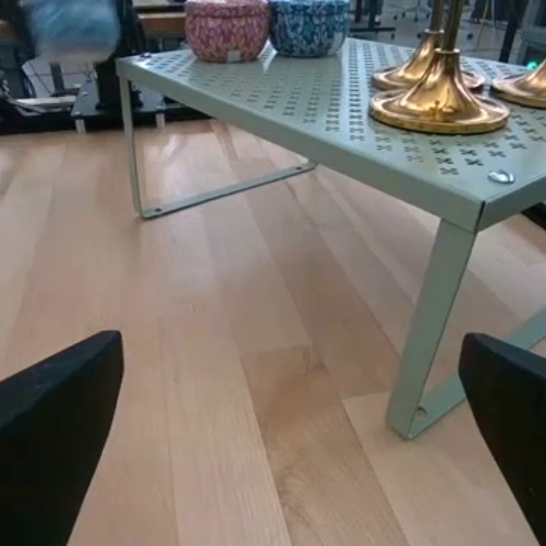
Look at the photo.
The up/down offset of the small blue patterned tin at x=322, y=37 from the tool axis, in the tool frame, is 9.2 centimeters up.
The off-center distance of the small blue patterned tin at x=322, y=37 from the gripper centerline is 4.1 centimeters to the right.
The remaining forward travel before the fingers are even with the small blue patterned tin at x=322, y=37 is 31.0 centimeters.
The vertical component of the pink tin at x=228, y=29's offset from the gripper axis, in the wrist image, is 9.5 centimeters up.
